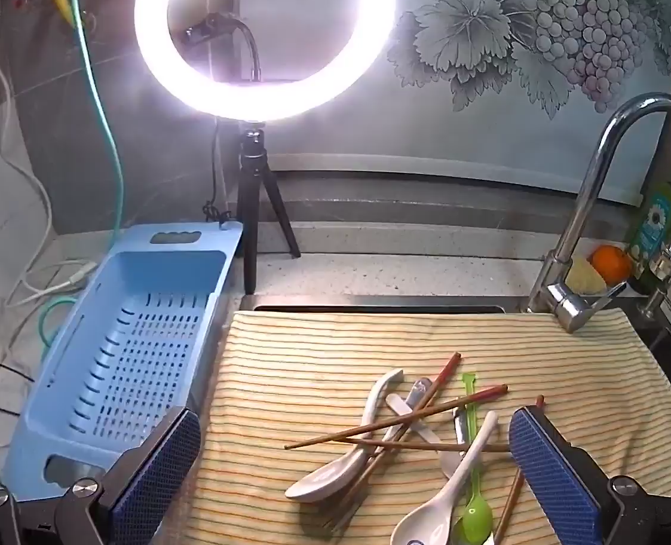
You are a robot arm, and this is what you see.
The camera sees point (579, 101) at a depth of 450 mm.
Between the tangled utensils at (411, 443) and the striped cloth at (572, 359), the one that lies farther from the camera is the striped cloth.
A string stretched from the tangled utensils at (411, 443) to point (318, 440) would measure 77 mm.
